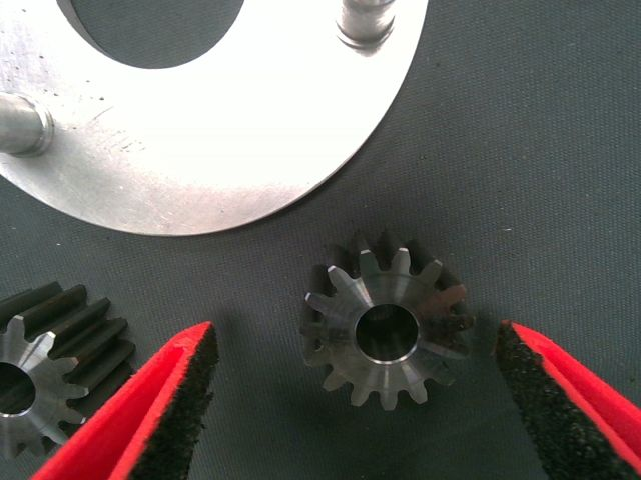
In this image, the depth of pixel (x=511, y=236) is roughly 4.4 in.
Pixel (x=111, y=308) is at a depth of 4.7 in.
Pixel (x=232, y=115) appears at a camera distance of 3.9 in.
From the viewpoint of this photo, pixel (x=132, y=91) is 3.9 in away.
